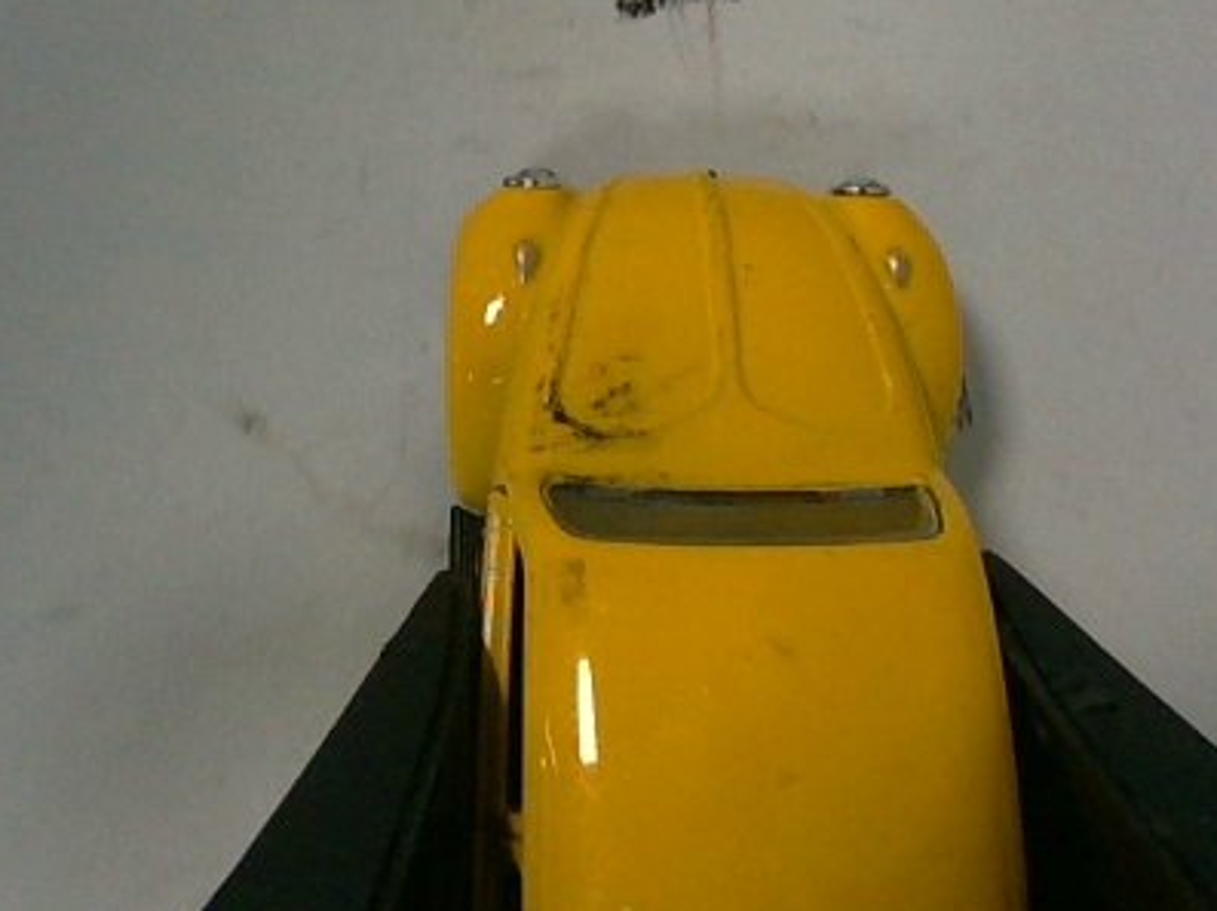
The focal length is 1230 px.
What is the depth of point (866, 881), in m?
0.076
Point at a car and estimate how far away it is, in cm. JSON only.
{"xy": [749, 835], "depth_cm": 7.6}
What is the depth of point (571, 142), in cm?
14.3
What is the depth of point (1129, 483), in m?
0.134
